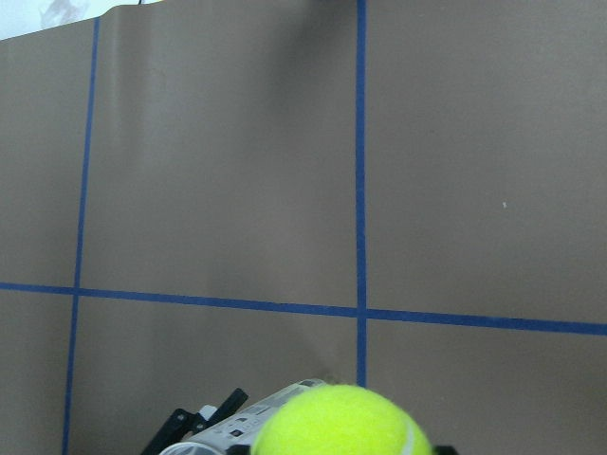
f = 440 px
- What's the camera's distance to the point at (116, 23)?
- That's 625 mm.
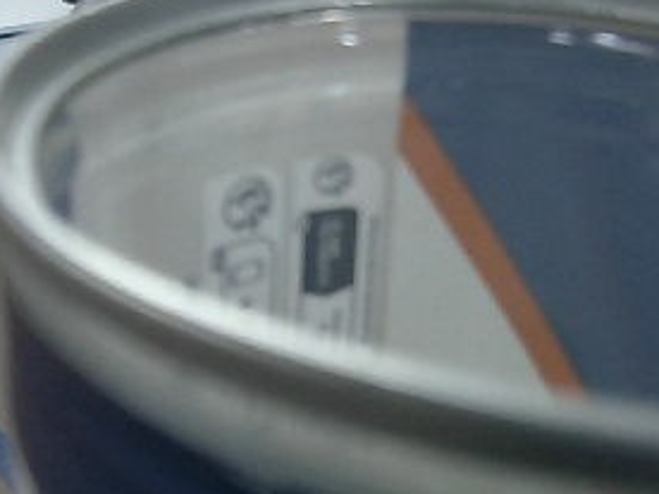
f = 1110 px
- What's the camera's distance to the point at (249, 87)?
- That's 171 mm.
